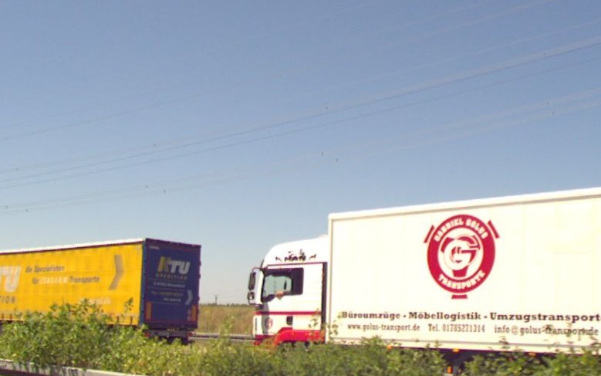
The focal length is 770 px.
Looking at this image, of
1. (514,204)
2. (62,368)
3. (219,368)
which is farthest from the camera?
(514,204)

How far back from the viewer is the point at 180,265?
24.9 metres

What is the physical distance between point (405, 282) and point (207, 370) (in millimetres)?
8735

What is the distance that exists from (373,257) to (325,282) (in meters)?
1.17

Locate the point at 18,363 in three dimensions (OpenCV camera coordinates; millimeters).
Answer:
(-2921, 1758, 7781)

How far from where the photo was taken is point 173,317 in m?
24.8

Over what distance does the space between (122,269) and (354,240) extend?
44.4 ft

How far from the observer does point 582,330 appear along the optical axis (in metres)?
4.30

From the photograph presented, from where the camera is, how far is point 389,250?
589 inches

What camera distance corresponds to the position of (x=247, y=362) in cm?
586

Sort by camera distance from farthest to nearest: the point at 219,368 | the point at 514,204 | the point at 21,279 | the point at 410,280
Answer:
the point at 21,279
the point at 410,280
the point at 514,204
the point at 219,368

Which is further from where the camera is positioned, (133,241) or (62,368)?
(133,241)

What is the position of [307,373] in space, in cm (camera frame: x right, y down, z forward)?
(5, 127, 534)

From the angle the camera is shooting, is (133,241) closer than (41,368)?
No

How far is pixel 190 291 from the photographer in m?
25.0

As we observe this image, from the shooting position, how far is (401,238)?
1485cm

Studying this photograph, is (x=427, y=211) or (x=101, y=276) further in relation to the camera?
(x=101, y=276)

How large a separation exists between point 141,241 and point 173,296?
8.24 feet

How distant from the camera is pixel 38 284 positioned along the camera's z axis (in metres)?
30.3

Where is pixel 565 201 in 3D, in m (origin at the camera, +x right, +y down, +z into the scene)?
(4.36, 0.24, 12.79)

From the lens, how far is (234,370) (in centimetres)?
651

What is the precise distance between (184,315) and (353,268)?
10.6m

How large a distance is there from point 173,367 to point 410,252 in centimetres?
843
